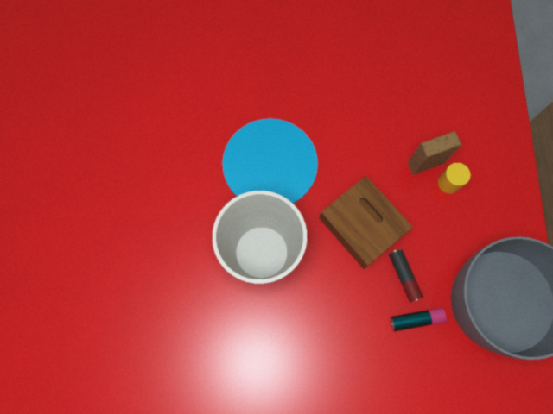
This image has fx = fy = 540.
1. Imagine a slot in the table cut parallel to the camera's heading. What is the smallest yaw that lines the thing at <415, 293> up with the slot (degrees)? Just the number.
22
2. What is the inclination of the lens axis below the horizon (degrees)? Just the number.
75
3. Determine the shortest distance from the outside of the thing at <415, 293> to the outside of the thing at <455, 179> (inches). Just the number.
3.0
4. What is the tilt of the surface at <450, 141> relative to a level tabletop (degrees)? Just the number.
1
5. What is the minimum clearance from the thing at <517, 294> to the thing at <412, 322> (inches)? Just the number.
0.3
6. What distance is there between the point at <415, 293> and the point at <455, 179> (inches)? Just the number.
4.6
